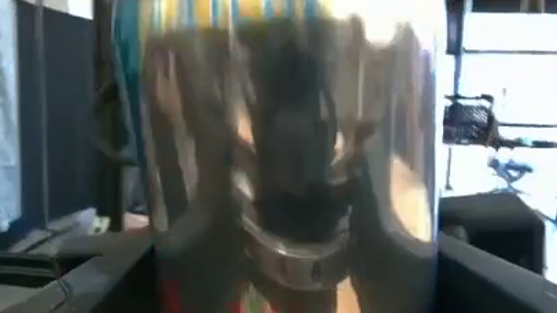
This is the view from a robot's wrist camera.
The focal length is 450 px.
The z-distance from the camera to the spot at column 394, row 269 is 77 mm.
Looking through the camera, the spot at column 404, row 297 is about 80 mm away.
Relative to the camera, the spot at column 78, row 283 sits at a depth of 71 mm.
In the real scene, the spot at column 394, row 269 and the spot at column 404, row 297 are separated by 7 mm, point to point.
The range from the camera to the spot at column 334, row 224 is 73 mm.
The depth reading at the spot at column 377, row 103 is 70 mm.
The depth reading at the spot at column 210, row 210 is 73 mm.
